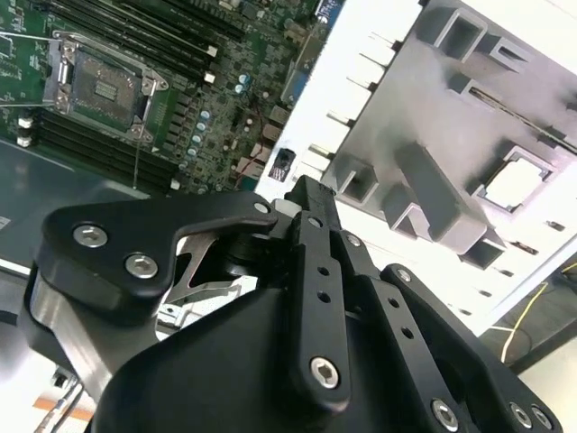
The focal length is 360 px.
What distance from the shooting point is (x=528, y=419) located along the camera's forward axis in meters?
0.078

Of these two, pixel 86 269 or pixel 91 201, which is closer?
pixel 86 269

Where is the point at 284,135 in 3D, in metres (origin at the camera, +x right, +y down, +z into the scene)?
(-0.001, -0.042, 0.189)

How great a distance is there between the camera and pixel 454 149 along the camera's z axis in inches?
14.13

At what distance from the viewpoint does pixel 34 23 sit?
30.1 centimetres

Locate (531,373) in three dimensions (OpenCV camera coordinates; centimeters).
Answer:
(121.9, 79.5, 176.0)

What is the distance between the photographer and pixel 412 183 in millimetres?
331

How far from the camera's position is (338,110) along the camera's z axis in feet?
1.145

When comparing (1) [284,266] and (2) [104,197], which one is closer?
(1) [284,266]

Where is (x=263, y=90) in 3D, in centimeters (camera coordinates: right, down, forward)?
(-2.1, -11.3, 32.3)

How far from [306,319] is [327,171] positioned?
1.039 feet

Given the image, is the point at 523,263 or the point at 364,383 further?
the point at 523,263

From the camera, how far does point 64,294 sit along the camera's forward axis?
69mm

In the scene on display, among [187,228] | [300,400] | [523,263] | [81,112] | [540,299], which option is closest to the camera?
[300,400]

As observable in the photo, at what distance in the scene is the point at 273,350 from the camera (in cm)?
7.2

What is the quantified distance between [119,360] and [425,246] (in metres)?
0.417

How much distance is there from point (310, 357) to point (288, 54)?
29.4cm

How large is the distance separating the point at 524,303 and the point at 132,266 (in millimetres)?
1886

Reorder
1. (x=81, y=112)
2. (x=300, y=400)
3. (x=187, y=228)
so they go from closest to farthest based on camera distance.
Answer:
(x=300, y=400)
(x=187, y=228)
(x=81, y=112)

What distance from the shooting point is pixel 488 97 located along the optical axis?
0.308 meters

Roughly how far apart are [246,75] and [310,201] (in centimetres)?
21.6

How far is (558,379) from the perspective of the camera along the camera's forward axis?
1645mm

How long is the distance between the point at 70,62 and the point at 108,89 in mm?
37
